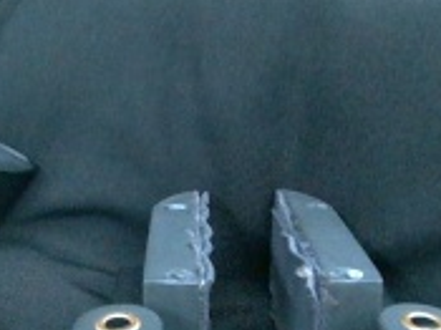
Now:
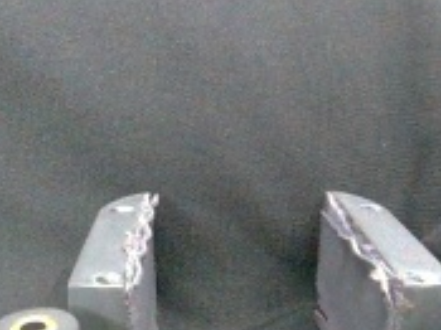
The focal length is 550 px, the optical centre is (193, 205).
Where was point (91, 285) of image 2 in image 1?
moved
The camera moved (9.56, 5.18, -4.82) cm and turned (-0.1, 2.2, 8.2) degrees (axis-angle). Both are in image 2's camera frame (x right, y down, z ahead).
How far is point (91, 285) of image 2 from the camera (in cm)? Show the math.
Same point in image 1: it moved, so can't triangulate
Estimated depth ≈ 7.1 cm
